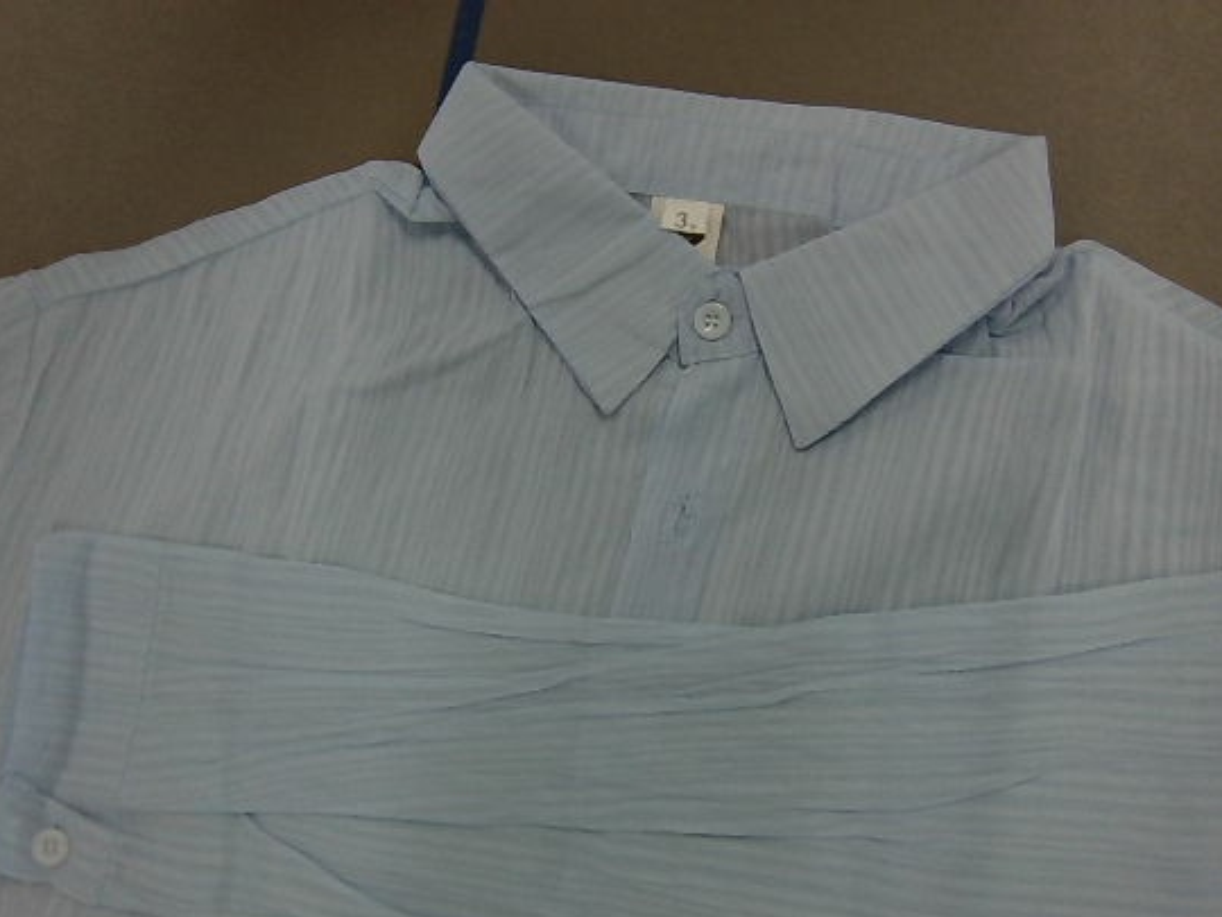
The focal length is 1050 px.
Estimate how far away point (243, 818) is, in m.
0.339
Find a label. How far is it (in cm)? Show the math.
Pixel: (698, 220)
Edge pixels: (660, 223), (721, 232)
Span in the image = √((721 - 660)² + (232 - 223)²) = 62 px
Physical span ≈ 2.1 cm
Depth = focal length · physical span / span in the image = 1050 · 2.1 / 62 = 35.6 cm
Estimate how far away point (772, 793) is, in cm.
32.0
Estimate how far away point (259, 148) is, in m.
0.387
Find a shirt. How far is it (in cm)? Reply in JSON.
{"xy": [451, 379], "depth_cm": 36.0}
